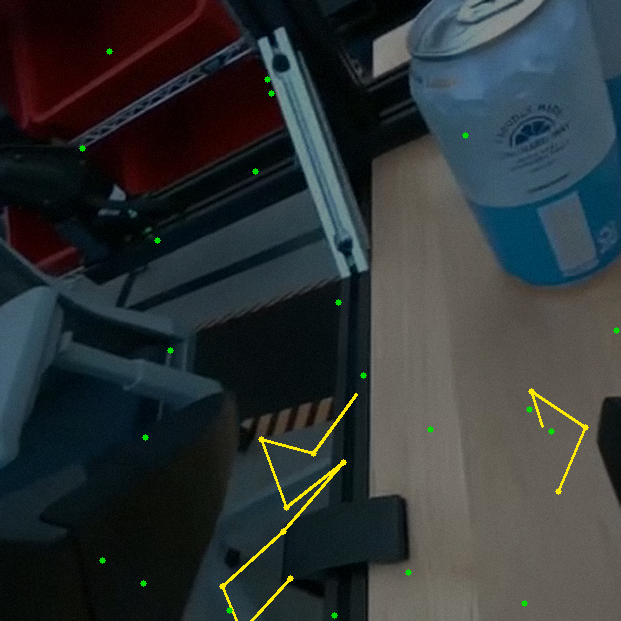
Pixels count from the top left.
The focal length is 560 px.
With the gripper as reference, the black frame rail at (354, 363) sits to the left.
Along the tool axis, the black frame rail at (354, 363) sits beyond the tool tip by 169 mm.
